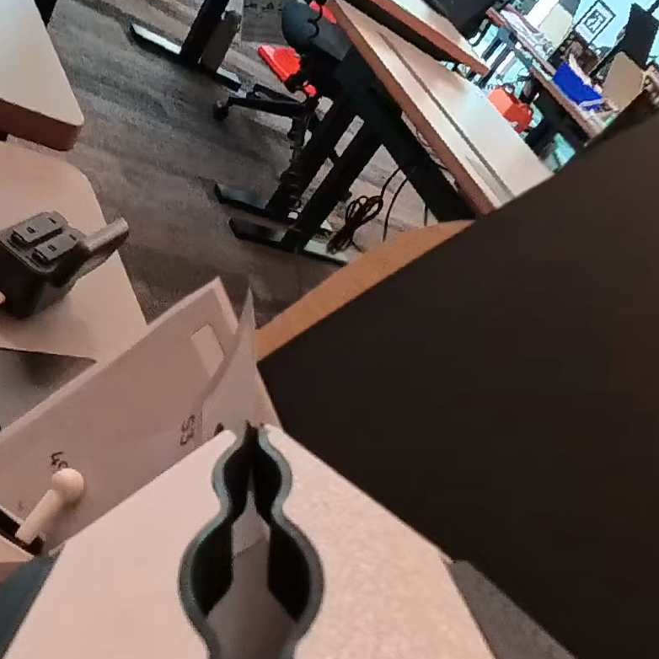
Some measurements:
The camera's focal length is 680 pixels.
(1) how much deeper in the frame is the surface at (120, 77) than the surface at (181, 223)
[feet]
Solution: Relative to the surface at (181, 223), the surface at (120, 77) is further back by 1.6 feet.
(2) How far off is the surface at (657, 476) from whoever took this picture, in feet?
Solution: From the look of it, the surface at (657, 476) is 0.5 feet from the camera.
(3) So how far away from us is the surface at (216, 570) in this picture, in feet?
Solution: The estimated depth of the surface at (216, 570) from the camera is 0.3 feet.
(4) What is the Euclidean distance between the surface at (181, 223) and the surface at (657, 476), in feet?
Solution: Taking depth into account, the surface at (181, 223) and the surface at (657, 476) are 7.4 feet apart.
